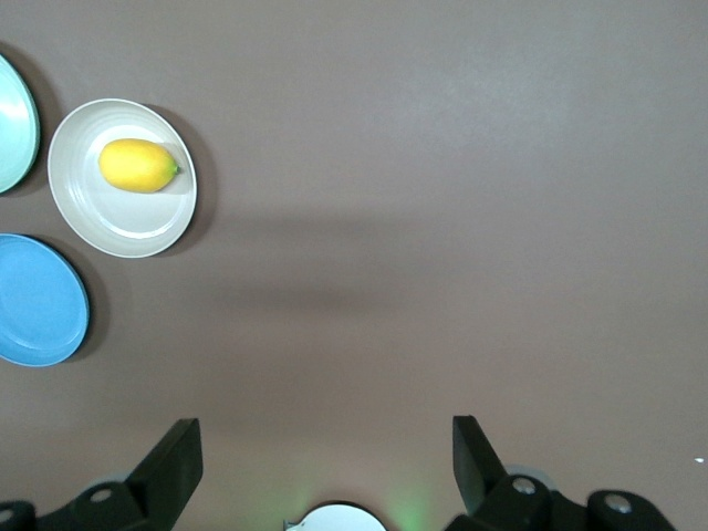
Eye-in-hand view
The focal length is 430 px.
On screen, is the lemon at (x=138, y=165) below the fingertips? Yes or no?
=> no
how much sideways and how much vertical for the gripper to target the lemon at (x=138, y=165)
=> left: 24 centimetres, then up: 14 centimetres
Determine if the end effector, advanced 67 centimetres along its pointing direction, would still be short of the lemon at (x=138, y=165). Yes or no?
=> no
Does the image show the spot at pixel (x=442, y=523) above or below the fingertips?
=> below
